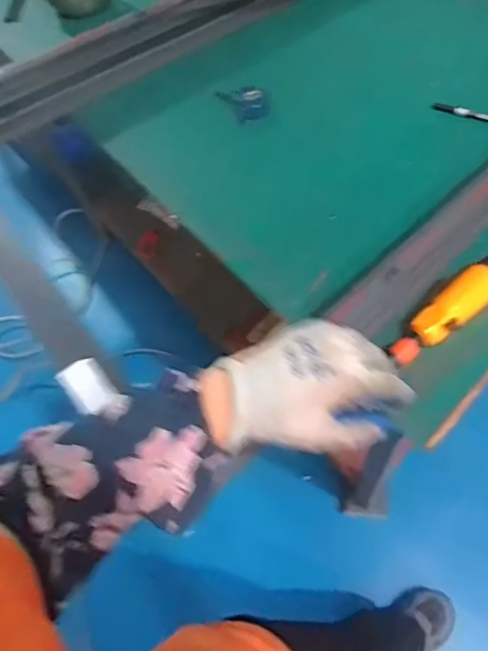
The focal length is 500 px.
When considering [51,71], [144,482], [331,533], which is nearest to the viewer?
[144,482]

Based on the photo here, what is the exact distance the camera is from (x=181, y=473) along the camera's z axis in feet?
1.240

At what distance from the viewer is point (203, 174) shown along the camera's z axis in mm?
868

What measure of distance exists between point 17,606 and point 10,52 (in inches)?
47.62

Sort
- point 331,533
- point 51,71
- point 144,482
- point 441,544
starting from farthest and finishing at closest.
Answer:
1. point 331,533
2. point 441,544
3. point 51,71
4. point 144,482

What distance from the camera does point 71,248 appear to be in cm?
184.8

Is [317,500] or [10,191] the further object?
[10,191]

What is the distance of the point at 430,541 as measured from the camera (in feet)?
4.619

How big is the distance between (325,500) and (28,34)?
4.848ft

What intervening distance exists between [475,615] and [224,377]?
4.066ft

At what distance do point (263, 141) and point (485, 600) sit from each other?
118.9 cm

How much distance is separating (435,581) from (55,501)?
1282 mm

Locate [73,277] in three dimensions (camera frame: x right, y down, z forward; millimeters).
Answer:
(-591, -189, 1855)

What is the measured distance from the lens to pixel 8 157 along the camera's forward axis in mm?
2032

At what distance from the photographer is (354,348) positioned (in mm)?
400

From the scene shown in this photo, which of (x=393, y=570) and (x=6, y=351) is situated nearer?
(x=393, y=570)

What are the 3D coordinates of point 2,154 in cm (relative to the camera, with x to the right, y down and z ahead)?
(-95.2, -69.4, 201.7)

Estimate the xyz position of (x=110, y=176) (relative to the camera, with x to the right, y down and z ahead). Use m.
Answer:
(-0.426, -0.489, 1.613)

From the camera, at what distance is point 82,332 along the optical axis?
1884 mm

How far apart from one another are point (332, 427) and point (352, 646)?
79.9 cm

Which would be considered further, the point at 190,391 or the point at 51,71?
the point at 51,71

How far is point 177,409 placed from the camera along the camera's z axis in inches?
15.07

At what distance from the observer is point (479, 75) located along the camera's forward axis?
887 millimetres
